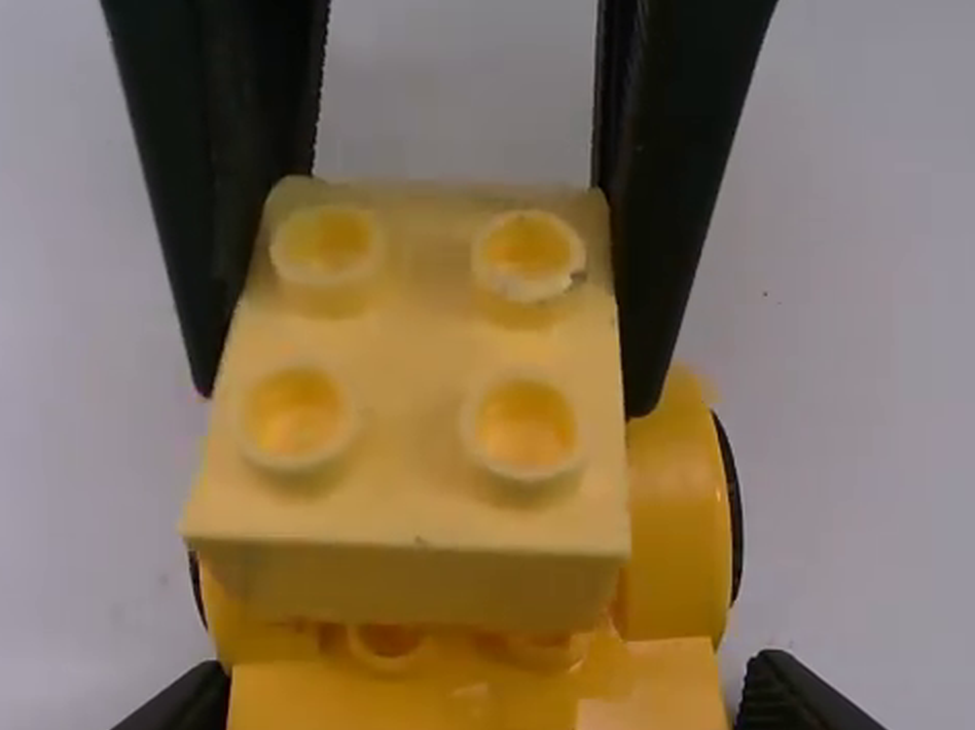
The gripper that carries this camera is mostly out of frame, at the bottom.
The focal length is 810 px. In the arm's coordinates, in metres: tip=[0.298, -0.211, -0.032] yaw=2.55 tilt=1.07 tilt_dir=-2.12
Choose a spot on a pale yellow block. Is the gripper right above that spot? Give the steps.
Pale yellow block: at (410, 424)
Spot straight below the gripper: (492, 702)
Offset right in the image ≈ -0.004 m
Offset up in the image ≈ 0.009 m
Image right, in the arm's axes = (cos(yaw), sin(yaw)) = (cos(2.55), sin(2.55)) = (-0.830, 0.558)
Image up, in the arm's axes = (-sin(yaw), cos(yaw)) = (-0.558, -0.830)
Move = offset right * image right + offset up * image up = -0.004 * (-0.830, 0.558) + 0.009 * (-0.558, -0.830) = (-0.002, -0.010) m
Goal = tip + move = (0.298, -0.211) + (-0.002, -0.010) = (0.296, -0.221) m
Distance to move = sqrt((-0.002)^2 + (-0.010)^2) = 0.010 m
Lined up (within 0.02 m)? 0.010 < 0.02, so yes
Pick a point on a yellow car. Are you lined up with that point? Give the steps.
Yellow car: at (677, 525)
Spot straight below the gripper: (492, 702)
Offset right in the image ≈ 0.020 m
Offset up in the image ≈ 0.011 m
Image right, in the arm's axes = (cos(yaw), sin(yaw)) = (cos(2.55), sin(2.55)) = (-0.830, 0.558)
Image up, in the arm's axes = (-sin(yaw), cos(yaw)) = (-0.558, -0.830)
Move = offset right * image right + offset up * image up = 0.020 * (-0.830, 0.558) + 0.011 * (-0.558, -0.830) = (-0.023, 0.002) m
Goal = tip + move = (0.298, -0.211) + (-0.023, 0.002) = (0.275, -0.209) m
Distance to move = sqrt((-0.023)^2 + 0.002^2) = 0.023 m
Lined up (within 0.02 m)? 0.023 >= 0.02, so no
